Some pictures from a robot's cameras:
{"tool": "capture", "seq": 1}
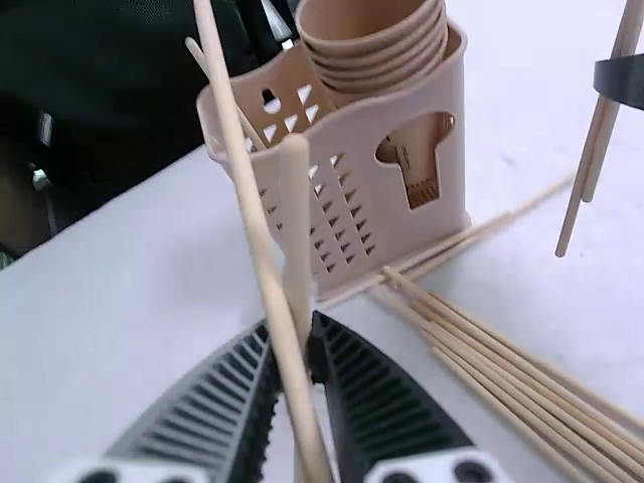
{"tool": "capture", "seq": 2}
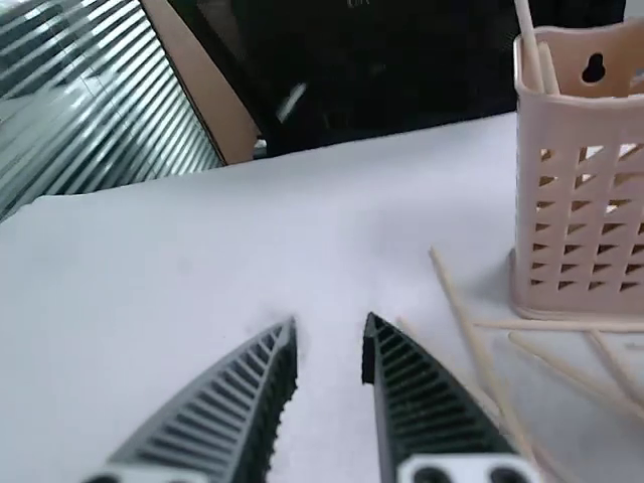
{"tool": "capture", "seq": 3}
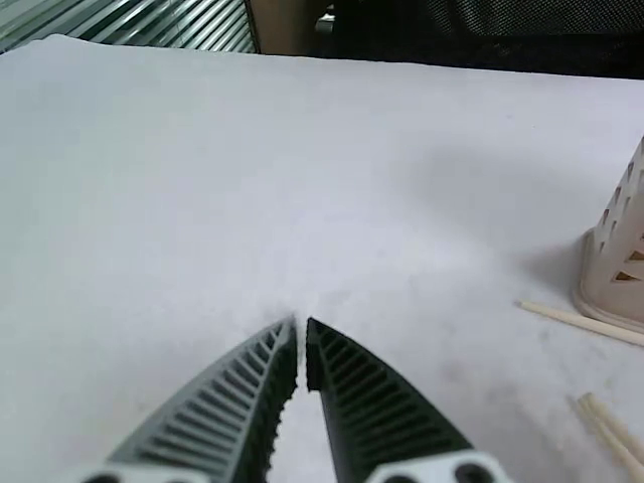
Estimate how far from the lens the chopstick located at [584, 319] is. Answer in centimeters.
23.4 cm
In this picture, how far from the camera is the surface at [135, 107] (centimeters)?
40.2 cm
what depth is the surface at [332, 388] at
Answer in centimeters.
10.5 cm
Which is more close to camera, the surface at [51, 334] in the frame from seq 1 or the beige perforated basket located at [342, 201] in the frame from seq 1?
The beige perforated basket located at [342, 201] in the frame from seq 1
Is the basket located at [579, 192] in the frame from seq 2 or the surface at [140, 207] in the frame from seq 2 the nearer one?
The basket located at [579, 192] in the frame from seq 2
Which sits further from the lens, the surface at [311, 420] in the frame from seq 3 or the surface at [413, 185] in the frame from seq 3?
The surface at [413, 185] in the frame from seq 3
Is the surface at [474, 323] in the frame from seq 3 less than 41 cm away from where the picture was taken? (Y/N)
Y
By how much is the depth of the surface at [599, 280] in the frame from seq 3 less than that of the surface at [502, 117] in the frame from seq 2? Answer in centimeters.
21.7 cm
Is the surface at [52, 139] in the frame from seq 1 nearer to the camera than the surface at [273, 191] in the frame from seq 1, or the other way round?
The surface at [273, 191] in the frame from seq 1
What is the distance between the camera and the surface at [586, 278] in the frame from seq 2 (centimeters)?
25.7 cm
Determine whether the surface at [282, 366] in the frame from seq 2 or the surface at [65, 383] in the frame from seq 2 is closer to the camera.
The surface at [282, 366] in the frame from seq 2
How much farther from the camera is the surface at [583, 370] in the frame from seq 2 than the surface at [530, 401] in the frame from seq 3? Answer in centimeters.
4.5 cm
